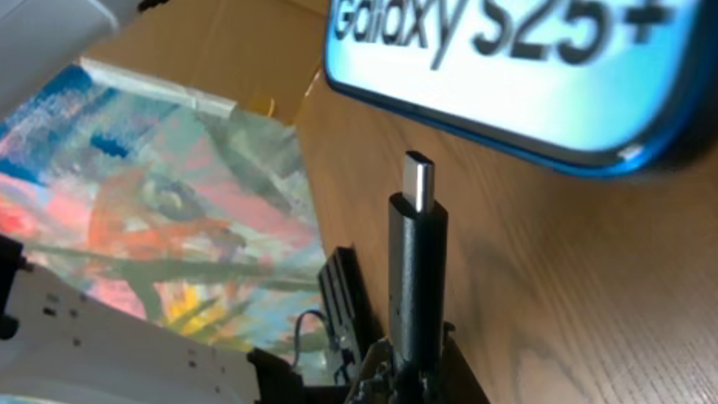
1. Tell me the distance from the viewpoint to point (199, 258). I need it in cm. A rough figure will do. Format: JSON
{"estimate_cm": 111}
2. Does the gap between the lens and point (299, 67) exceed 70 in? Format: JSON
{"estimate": false}
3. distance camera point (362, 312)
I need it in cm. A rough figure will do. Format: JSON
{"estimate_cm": 56}
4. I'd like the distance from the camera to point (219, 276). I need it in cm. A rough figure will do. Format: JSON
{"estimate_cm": 117}
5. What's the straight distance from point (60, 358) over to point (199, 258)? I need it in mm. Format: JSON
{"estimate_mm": 810}
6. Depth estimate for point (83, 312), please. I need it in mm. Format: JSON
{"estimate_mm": 348}
